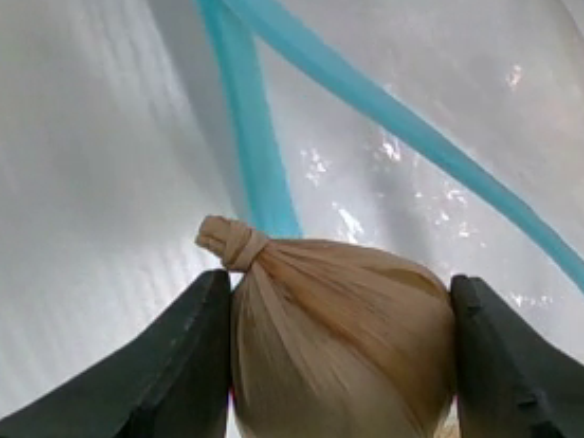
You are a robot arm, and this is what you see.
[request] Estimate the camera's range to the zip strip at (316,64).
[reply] roughly 0.222 m
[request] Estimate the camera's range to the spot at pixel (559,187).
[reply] roughly 0.260 m
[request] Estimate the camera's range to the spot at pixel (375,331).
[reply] roughly 0.131 m
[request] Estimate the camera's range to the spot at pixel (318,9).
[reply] roughly 0.219 m
